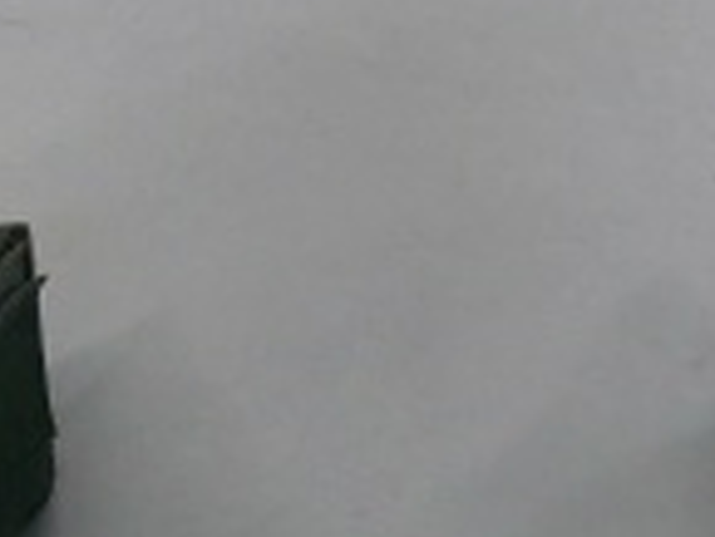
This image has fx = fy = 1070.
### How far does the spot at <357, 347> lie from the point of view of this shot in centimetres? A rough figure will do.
11

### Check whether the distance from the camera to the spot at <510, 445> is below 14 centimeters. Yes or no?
yes

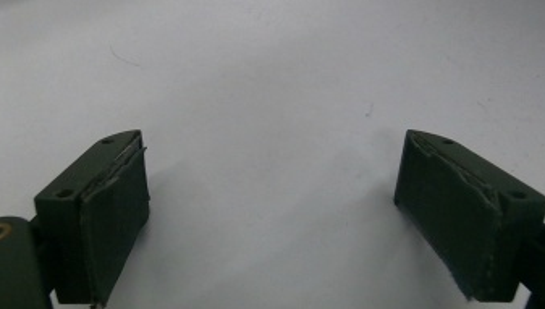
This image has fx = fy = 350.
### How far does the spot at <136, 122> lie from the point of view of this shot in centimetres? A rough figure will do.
12

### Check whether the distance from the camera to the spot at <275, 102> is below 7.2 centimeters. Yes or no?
no

